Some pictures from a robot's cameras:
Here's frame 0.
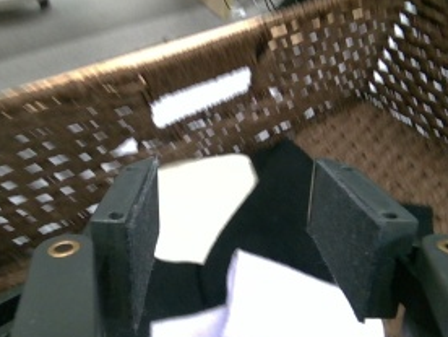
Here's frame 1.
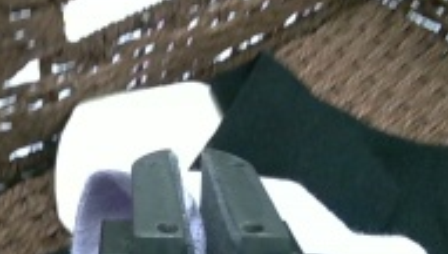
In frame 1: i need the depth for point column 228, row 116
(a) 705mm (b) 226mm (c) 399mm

b

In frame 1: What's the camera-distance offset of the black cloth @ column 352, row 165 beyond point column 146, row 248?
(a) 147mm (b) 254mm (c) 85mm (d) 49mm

a

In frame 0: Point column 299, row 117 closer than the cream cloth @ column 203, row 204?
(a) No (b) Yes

a

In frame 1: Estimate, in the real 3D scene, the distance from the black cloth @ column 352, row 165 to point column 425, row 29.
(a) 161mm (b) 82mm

a

